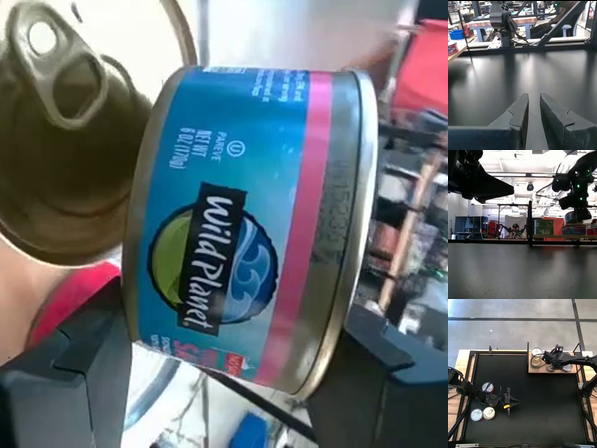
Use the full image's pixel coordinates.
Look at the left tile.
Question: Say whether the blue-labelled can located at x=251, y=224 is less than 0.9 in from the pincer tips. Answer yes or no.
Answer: No

